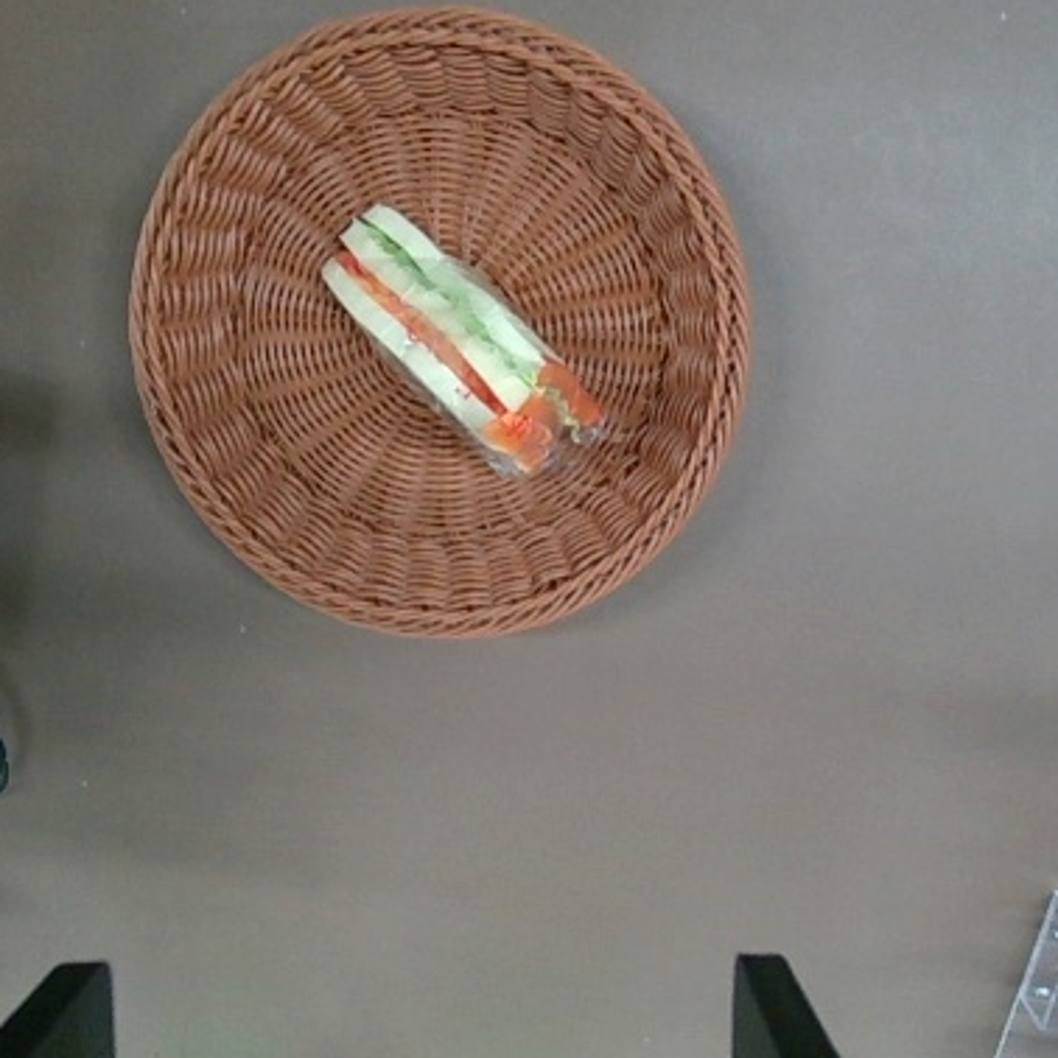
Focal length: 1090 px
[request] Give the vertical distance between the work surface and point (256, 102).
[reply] about 4.5 cm
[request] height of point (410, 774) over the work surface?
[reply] about 0.0 cm
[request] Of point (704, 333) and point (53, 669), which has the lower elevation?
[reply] point (53, 669)
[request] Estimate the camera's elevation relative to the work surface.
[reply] about 58.0 cm
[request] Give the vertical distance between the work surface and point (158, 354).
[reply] about 5.7 cm
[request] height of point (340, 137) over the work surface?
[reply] about 1.8 cm
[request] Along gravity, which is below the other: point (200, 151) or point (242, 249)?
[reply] point (242, 249)
